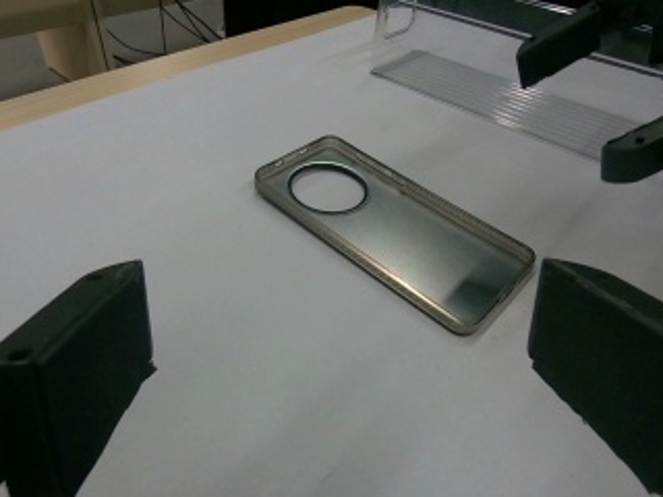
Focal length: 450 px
Query: What's the camera's distance to the spot at [442, 52]? Use inches. No need to be exact. Reply in plain English.
Result: 17 in.
Query: What's the camera's distance to the spot at [361, 299]? Use inches. No need to be exact. Reply in plain English.
Result: Roughly 9 in.
Query: Check whether the distance from the camera to the spot at [378, 168] is below 8 in.
Result: no
